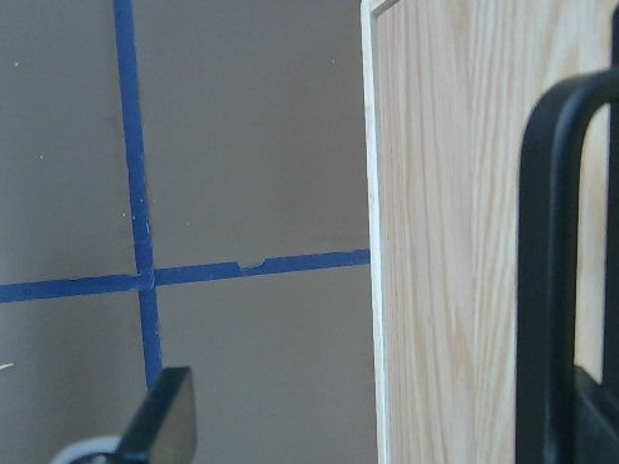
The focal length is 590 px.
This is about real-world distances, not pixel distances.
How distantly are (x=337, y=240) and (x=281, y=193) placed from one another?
45 mm

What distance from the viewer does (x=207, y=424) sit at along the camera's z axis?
1.165ft

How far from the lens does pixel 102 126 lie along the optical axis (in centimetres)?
32.5

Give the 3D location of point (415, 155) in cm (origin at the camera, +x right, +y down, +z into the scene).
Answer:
(5.5, -3.9, 30.4)

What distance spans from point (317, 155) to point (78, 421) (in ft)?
0.675

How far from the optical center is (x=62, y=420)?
33.4 centimetres

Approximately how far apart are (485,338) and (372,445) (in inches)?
6.64

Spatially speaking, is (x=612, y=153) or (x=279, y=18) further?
(x=279, y=18)

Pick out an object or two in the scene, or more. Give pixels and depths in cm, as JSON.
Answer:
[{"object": "handle", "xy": [549, 320], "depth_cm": 12.6}]

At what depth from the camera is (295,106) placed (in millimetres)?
350

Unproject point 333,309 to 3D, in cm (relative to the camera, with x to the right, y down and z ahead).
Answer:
(1.5, 4.8, 36.8)

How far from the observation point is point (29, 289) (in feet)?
1.061

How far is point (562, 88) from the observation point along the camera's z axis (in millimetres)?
130

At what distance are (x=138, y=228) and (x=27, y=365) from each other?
0.313 ft

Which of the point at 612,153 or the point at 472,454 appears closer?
the point at 612,153

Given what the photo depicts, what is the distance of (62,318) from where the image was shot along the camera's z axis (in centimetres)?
32.9

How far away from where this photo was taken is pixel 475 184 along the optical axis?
24.7 cm

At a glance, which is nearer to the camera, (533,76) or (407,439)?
(533,76)
